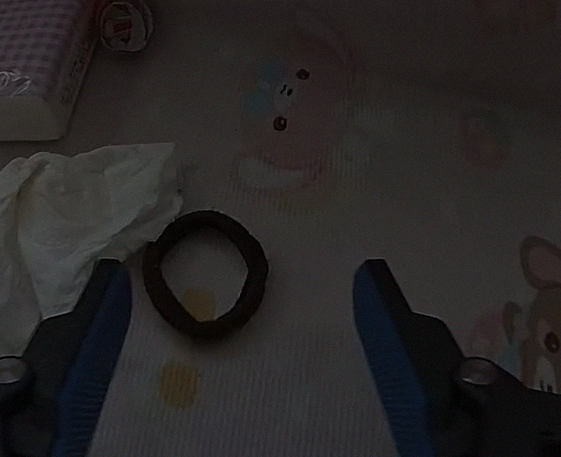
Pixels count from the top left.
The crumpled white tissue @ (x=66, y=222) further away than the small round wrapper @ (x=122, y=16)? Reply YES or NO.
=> NO
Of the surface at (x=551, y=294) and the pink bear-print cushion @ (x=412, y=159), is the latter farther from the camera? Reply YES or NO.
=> YES
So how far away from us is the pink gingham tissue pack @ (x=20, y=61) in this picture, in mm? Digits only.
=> 161
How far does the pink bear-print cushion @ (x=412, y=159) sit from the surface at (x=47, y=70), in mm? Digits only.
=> 131
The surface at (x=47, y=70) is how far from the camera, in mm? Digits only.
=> 160
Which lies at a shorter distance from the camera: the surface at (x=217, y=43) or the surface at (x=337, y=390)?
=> surface at (x=337, y=390)
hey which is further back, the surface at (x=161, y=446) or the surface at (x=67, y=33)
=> surface at (x=67, y=33)
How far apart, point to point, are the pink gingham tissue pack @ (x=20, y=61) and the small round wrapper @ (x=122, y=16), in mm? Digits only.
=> 52
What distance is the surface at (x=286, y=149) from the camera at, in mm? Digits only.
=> 177
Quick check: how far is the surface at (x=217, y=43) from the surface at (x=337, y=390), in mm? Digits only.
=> 141
